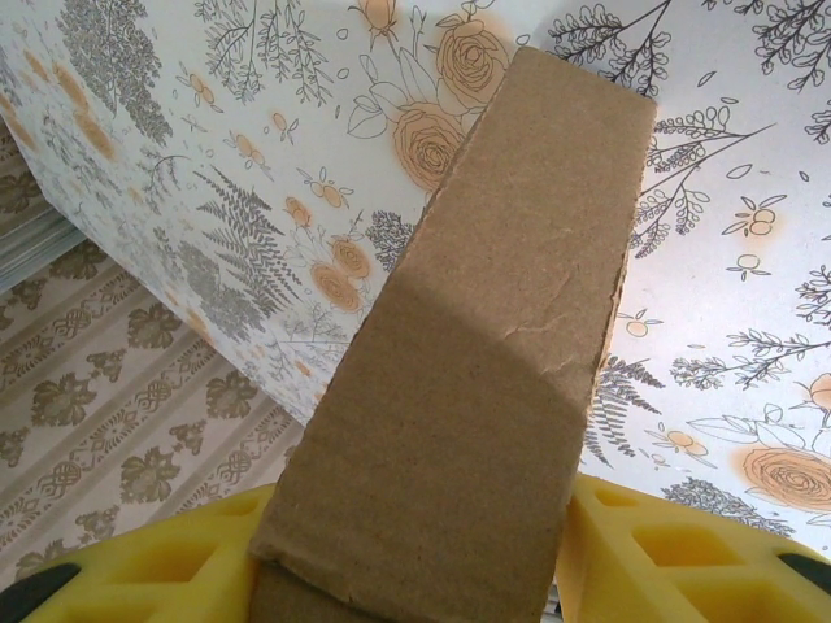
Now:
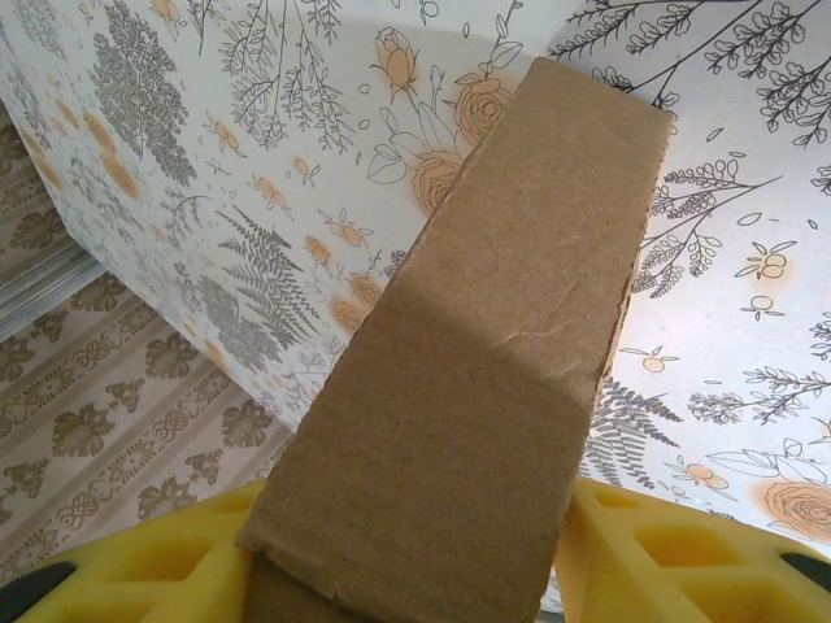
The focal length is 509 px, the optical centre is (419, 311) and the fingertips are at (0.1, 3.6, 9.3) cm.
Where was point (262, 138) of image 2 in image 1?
[239, 90]
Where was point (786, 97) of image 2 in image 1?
[783, 35]
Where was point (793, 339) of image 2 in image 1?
[779, 300]
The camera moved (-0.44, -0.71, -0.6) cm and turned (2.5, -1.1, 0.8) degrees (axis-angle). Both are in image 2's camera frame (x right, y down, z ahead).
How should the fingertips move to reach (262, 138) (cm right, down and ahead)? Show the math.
Match in image 1: (239, 90)
Lens distortion: small
Without the rotation = (239, 90) rotated by (-2.5, 1.1, -0.8) degrees = (250, 120)
Parallax in y = 120 − 138 = -18 px
Pixels from centre = 120 − 311 = -191 px
Depth = (focal length × move down − pixels from centre × move ahead) ÷ parallax = (509 × (-0.71) − (-191) × (-0.6)) ÷ (-18) = (-361.39 − 114.6) ÷ (-18) = -475.99 ÷ (-18) = 26.4 cm
Right of the camera = (x − centre x) × depth ÷ focal length = (262 − 419) × 26.4 ÷ 509 = -8.1 cm
Down from the camera = (y − centre y) × depth ÷ focal length = (138 − 311) × 26.4 ÷ 509 = -9.0 cm
Offset = (right, down, depth) − fingertips = (-8.1, -9.0, 26.4) − (0.1, 3.6, 9.3) = (-8.2, -12.6, 17.1) cm
Is that point where the fingertips would close? no
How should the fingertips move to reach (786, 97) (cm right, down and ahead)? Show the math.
Match in image 1: (783, 35)
Lens distortion: small
Without the rotation = (783, 35) rotated by (-2.5, 1.1, -0.8) degrees = (786, 55)
Parallax in y = 55 − 97 = -42 px
Pixels from centre = 55 − 311 = -256 px
Depth = (focal length × move down − pixels from centre × move ahead) ÷ parallax = (509 × (-0.71) − (-256) × (-0.6)) ÷ (-42) = (-361.39 − 153.6) ÷ (-42) = -514.99 ÷ (-42) = 12.3 cm
Right of the camera = (x − centre x) × depth ÷ focal length = (786 − 419) × 12.3 ÷ 509 = 8.9 cm
Down from the camera = (y − centre y) × depth ÷ focal length = (97 − 311) × 12.3 ÷ 509 = -5.2 cm
Offset = (right, down, depth) − fingertips = (8.9, -5.2, 12.3) − (0.1, 3.6, 9.3) = (8.8, -8.8, 3.0) cm
Is that point where the fingertips would close? no
